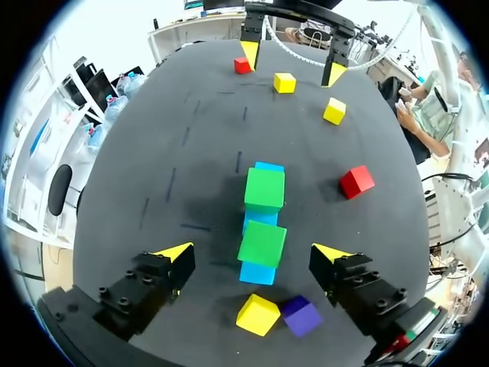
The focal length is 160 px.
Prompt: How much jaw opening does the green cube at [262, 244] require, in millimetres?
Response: ~29 mm

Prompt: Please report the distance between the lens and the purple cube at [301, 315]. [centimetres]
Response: ~10.9 cm

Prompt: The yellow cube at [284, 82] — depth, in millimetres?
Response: ~234 mm

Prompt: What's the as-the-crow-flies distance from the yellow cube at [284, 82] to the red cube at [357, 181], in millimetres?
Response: ~203 mm

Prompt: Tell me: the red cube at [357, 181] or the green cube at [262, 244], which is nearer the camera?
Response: the green cube

